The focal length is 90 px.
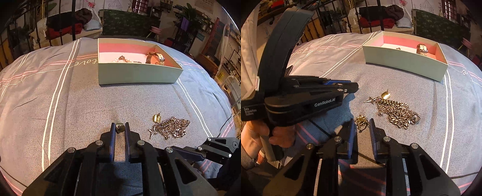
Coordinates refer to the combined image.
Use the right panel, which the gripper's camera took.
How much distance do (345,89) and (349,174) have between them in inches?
4.58

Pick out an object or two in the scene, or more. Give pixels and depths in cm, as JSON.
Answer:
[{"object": "gold pendant", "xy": [386, 95], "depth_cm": 15.5}, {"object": "spiky gold earring", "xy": [361, 121], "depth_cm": 12.9}]

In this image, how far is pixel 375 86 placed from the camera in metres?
0.173

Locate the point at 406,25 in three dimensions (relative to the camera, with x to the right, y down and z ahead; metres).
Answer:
(0.678, -1.080, 0.957)

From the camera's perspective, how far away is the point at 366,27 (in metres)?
1.140

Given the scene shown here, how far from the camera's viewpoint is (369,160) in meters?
0.094

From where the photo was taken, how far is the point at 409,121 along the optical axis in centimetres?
11.7

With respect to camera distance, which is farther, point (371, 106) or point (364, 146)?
point (371, 106)

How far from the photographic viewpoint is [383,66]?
0.696ft

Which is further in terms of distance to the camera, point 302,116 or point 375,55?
point 375,55

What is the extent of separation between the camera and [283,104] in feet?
0.159

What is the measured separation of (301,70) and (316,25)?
0.968 metres

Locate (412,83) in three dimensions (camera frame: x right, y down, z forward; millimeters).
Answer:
(101, -27, 163)

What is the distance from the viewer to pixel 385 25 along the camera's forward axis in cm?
104.8

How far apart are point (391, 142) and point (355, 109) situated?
0.085 m

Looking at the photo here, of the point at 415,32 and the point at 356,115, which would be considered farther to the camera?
the point at 415,32

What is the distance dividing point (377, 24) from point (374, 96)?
4.840 ft

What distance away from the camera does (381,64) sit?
0.699 ft
